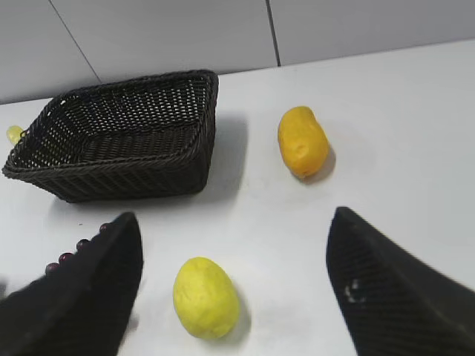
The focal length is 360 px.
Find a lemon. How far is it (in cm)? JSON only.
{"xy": [304, 144], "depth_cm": 44.2}
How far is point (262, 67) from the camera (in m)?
0.668
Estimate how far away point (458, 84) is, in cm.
50.8
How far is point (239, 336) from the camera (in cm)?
35.8
